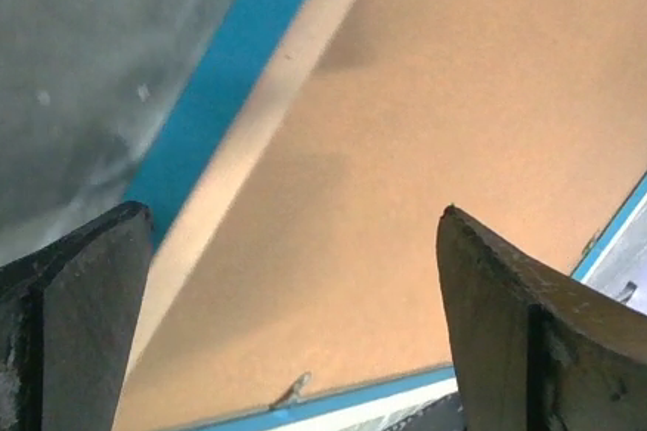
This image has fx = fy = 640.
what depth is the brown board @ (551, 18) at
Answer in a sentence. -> It's about 24 centimeters away.
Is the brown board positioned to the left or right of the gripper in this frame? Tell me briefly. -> Hmm, right.
